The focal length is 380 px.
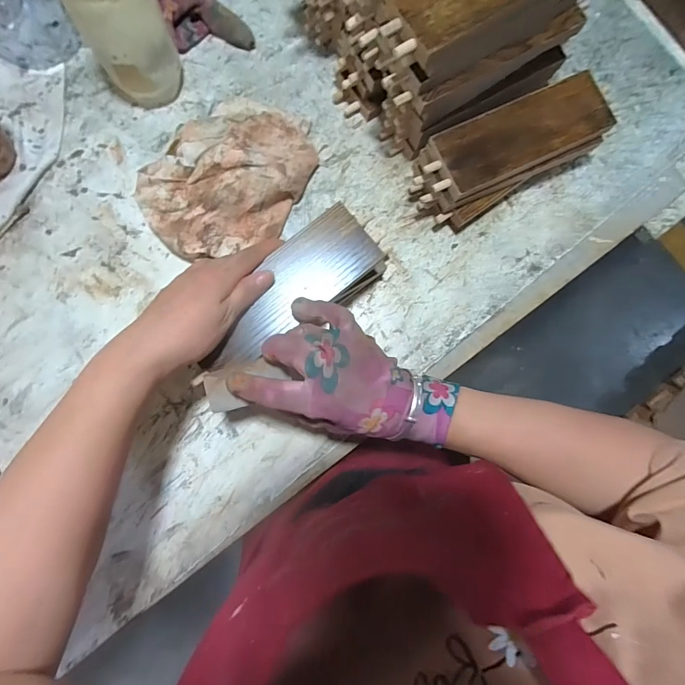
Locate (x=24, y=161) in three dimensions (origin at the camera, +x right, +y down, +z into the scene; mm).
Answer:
(-335, -190, 402)

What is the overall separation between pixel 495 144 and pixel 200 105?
12.57 inches

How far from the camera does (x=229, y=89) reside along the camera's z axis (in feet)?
1.405

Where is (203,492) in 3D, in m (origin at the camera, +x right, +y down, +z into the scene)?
(-0.140, 0.152, 0.387)

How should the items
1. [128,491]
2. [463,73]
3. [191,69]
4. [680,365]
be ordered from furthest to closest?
[680,365]
[191,69]
[128,491]
[463,73]

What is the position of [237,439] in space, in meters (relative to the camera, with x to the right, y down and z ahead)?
(-0.108, 0.100, 0.394)

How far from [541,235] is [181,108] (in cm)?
42.7

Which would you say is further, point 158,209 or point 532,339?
point 532,339

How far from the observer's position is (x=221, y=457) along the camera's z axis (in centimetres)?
39.1

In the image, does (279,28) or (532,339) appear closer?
(279,28)

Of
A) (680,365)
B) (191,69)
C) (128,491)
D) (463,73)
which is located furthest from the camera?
(680,365)

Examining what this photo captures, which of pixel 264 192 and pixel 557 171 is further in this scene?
pixel 557 171

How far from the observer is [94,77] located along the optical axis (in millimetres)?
415

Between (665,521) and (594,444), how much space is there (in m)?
0.064

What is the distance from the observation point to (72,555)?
0.218 meters

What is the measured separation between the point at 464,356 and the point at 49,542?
37.6 cm

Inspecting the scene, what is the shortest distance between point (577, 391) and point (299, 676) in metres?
1.544

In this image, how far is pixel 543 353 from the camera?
1464 millimetres

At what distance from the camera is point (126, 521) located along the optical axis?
381 millimetres

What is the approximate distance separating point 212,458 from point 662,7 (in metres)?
0.783

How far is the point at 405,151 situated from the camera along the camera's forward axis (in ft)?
1.407

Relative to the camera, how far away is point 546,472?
28.6cm

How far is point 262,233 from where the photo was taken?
398 mm
